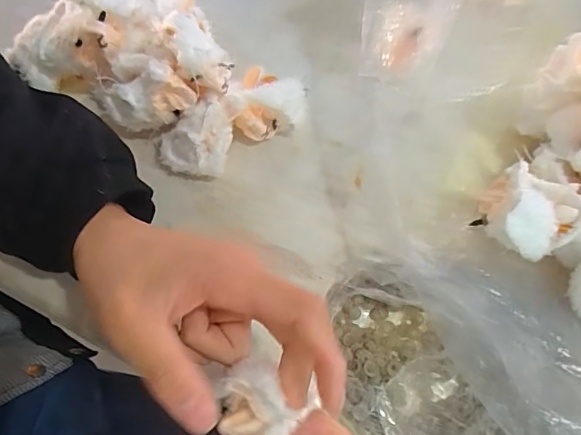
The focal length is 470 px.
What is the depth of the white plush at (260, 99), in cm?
33.9
